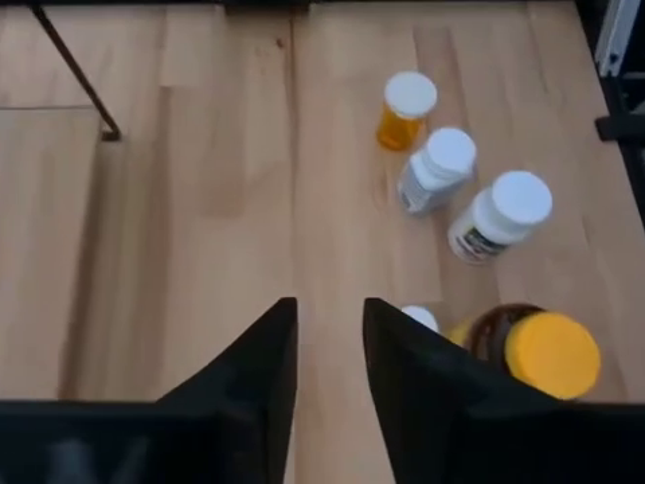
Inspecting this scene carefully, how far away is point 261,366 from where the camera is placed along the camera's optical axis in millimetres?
69

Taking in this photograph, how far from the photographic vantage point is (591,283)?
1.377ft

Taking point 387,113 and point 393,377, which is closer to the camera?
point 393,377

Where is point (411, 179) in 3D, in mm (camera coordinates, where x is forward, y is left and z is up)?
(389, -78, 55)

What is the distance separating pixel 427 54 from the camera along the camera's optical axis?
505 mm

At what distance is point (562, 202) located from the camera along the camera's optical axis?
0.448 meters

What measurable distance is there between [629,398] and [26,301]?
20.04 inches

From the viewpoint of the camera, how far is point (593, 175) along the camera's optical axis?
46.2 centimetres

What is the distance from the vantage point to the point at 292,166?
44.1 centimetres

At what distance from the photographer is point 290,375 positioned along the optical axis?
0.274 feet

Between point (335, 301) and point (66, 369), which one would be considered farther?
point (335, 301)

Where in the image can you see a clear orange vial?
(403,113)

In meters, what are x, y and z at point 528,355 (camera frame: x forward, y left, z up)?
(0.251, -0.116, -0.064)

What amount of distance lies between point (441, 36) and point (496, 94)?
96mm

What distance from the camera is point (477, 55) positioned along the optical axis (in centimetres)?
50.9

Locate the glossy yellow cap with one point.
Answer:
(543,352)

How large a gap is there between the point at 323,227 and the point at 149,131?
0.209 meters

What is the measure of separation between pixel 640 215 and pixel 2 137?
61.6cm

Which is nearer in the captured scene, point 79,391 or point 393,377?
point 393,377
